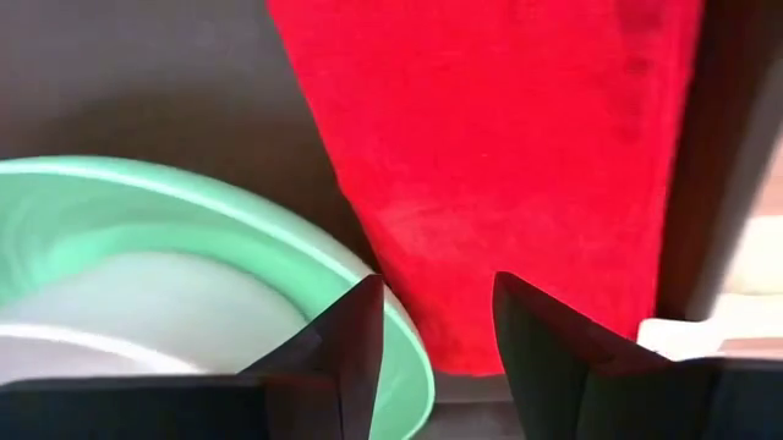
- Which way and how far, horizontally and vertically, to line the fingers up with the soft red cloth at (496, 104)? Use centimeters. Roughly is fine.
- right: 2 centimeters / up: 5 centimeters
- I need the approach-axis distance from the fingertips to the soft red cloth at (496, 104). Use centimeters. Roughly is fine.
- 4 centimeters
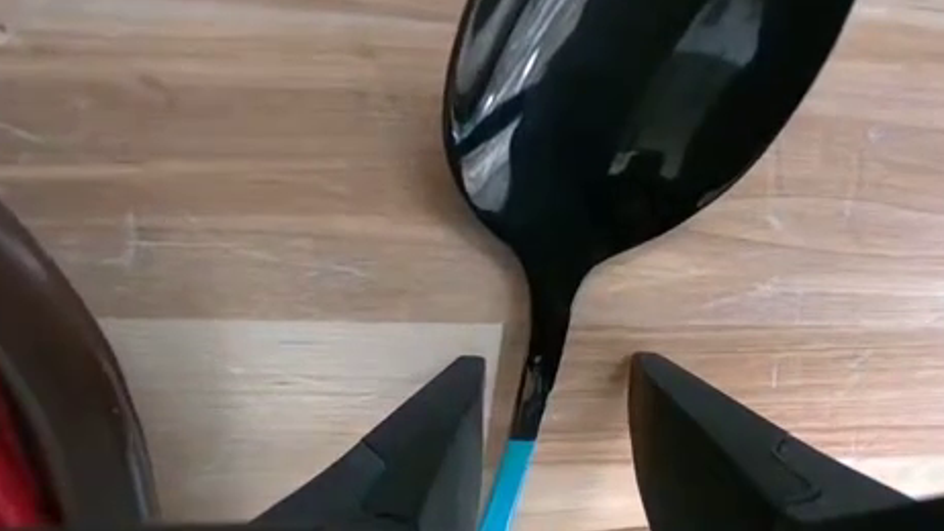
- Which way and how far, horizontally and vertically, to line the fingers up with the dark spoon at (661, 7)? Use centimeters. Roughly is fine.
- right: 1 centimeter / up: 6 centimeters
